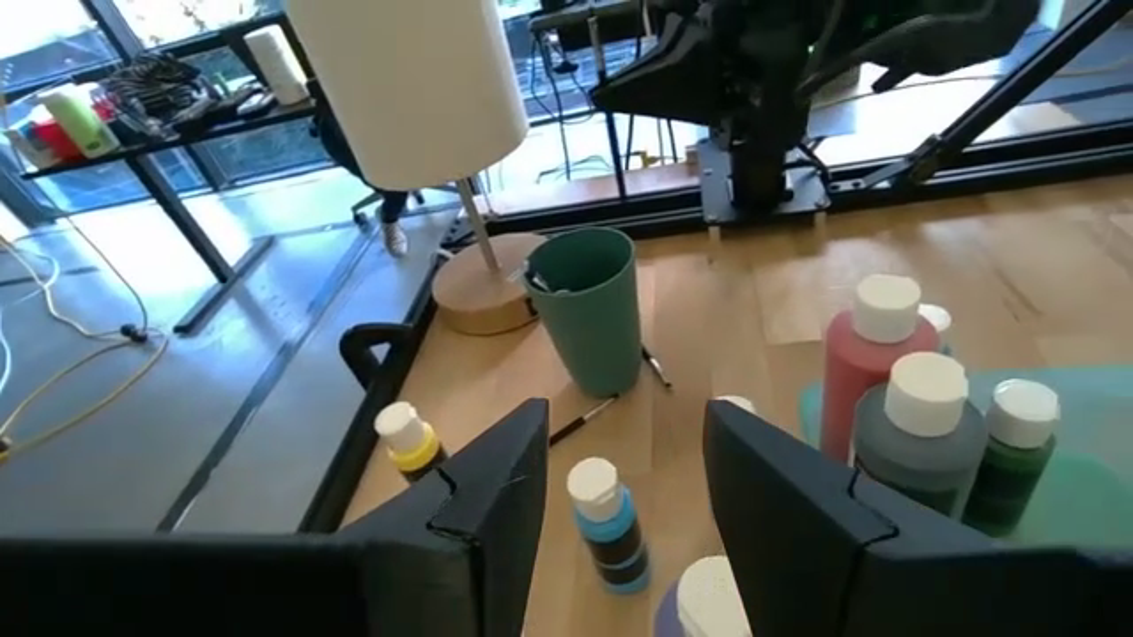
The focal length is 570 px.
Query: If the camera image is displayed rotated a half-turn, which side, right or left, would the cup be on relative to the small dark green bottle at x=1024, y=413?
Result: right
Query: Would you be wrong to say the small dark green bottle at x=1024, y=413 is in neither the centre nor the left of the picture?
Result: no
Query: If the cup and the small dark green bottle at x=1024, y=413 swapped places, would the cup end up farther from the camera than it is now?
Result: no
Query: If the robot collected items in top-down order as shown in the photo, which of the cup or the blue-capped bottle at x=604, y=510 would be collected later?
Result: the blue-capped bottle
